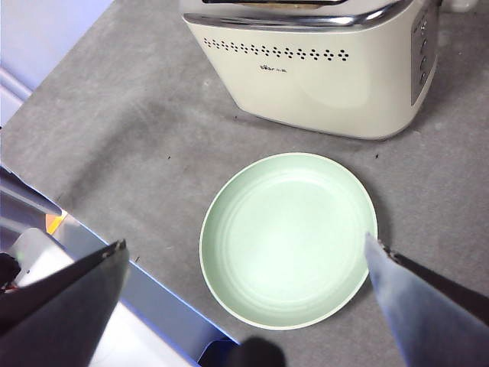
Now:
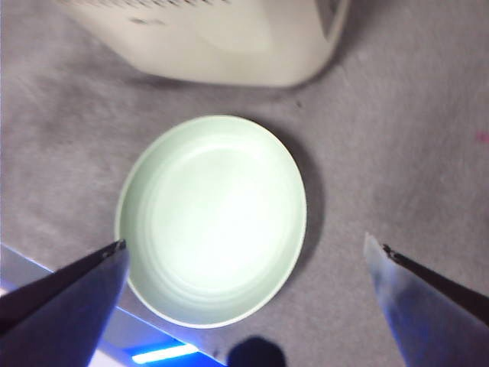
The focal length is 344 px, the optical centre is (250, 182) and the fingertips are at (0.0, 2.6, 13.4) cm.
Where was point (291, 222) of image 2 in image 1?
[359, 253]
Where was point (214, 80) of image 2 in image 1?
[305, 125]
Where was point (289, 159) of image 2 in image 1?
[366, 198]
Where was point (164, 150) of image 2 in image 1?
[251, 175]
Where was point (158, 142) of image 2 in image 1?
[246, 168]
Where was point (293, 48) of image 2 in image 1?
[385, 107]
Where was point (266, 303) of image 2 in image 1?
[324, 322]
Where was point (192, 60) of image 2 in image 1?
[294, 105]
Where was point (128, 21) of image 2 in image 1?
[254, 67]
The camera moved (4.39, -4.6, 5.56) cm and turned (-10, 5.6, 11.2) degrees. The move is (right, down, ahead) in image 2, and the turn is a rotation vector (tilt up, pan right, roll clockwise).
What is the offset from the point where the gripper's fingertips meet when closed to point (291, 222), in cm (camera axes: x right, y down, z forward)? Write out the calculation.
Match in image 1: (359, 253)
Lens distortion: small
With the camera's turn undone = (359, 253) rotated by (10, -5.6, -11.2) degrees = (327, 173)
Disparity in y = 173 − 222 = -49 px
Pixels from centre = 173 − 182 = -9 px
Depth = (focal length × move down − pixels from centre × move ahead) ÷ disparity = (344 × (-4.6) − (-9) × 5.56) ÷ (-49) = (-1582.4 − (-50.04)) ÷ (-49) = -1532.36 ÷ (-49) = 31.3 cm
Right of the camera = (x − centre x) × depth ÷ focal length = (291 − 250) × 31.3 ÷ 344 = 3.7 cm
Down from the camera = (y − centre y) × depth ÷ focal length = (222 − 182) × 31.3 ÷ 344 = 3.6 cm
Offset = (right, down, depth) − fingertips = (3.7, 3.6, 31.3) − (0.0, 2.6, 13.4) = (3.7, 1.0, 17.9) cm
Between the fingers? no
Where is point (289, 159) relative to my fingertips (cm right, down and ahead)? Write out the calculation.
Match in image 1: (366, 198)
Lens distortion: small
With the camera's turn undone = (366, 198) rotated by (10, -5.6, -11.2) degrees = (326, 119)
Disparity in y = 119 − 159 = -40 px
Pixels from centre = 119 − 182 = -63 px
Depth = (focal length × move down − pixels from centre × move ahead) ÷ disparity = (344 × (-4.6) − (-63) × 5.56) ÷ (-40) = (-1582.4 − (-350.28)) ÷ (-40) = -1232.12 ÷ (-40) = 30.8 cm
Right of the camera = (x − centre x) × depth ÷ focal length = (289 − 250) × 30.8 ÷ 344 = 3.5 cm
Down from the camera = (y − centre y) × depth ÷ focal length = (159 − 182) × 30.8 ÷ 344 = -2.1 cm
Offset = (right, down, depth) − fingertips = (3.5, -2.1, 30.8) − (0.0, 2.6, 13.4) = (3.5, -4.7, 17.4) cm
Between the fingers? no
